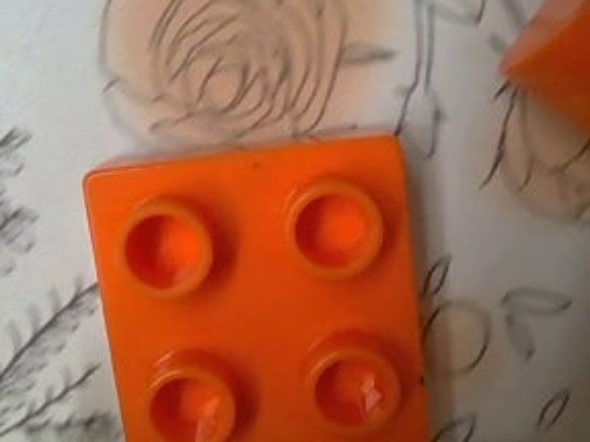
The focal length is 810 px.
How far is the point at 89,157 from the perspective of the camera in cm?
8.8

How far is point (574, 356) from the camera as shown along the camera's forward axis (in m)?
0.09

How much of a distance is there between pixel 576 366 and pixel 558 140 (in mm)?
27

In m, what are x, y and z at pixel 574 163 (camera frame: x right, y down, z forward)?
(0.031, -0.006, 0.090)

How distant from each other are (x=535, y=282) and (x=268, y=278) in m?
0.03

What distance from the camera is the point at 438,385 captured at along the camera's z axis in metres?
0.09

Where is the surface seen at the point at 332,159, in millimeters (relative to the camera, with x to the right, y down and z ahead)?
(4, -6, 78)

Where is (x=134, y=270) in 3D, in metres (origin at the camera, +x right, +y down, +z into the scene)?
(-0.015, 0.005, 0.077)

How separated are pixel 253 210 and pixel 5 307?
34mm

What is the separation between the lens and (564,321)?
9.3 cm

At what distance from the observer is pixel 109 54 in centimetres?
8.6

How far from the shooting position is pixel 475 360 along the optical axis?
9.4 centimetres

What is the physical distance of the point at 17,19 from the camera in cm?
8.5

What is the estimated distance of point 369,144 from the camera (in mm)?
78

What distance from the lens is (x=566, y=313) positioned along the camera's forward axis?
3.66 inches

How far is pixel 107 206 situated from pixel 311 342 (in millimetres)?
24
